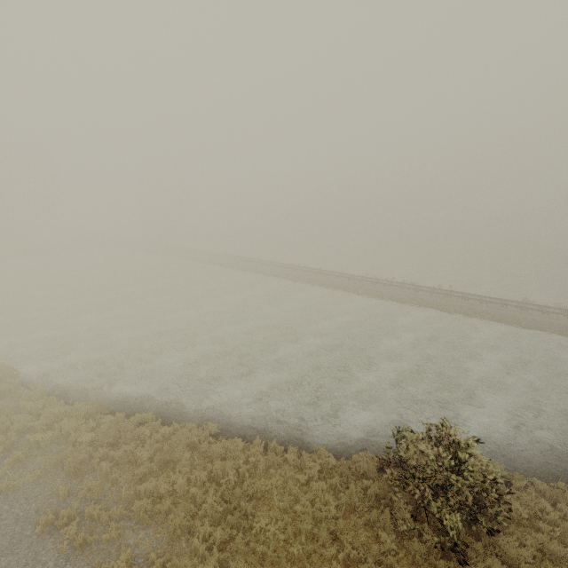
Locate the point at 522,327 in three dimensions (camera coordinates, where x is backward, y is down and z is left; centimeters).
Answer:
(-2248, 341, -1887)

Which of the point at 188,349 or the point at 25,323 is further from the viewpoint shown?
the point at 25,323

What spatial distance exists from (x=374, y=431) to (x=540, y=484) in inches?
211

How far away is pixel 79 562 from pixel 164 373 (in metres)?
8.85

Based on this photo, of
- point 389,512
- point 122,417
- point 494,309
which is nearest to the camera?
point 389,512

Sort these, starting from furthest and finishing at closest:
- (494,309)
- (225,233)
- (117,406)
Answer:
(225,233) → (494,309) → (117,406)

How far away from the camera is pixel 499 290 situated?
32.8 meters

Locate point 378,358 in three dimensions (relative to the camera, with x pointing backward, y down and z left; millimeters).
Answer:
(-17609, 4650, -5861)

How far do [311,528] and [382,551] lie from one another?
191 cm

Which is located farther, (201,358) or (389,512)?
(201,358)

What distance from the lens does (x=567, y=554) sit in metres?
7.26

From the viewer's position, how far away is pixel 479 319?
78.4 ft

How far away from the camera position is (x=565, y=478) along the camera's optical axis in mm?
9836

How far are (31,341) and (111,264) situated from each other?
980 inches

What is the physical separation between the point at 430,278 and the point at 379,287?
12554 millimetres

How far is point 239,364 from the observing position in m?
16.6

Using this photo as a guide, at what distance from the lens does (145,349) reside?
59.3 ft

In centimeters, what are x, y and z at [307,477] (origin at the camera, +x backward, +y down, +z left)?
(-948, 647, -78)

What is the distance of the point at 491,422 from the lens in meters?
12.5

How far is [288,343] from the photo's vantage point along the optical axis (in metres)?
19.2

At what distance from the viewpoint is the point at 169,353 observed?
17609 millimetres

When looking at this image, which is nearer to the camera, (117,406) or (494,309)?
(117,406)
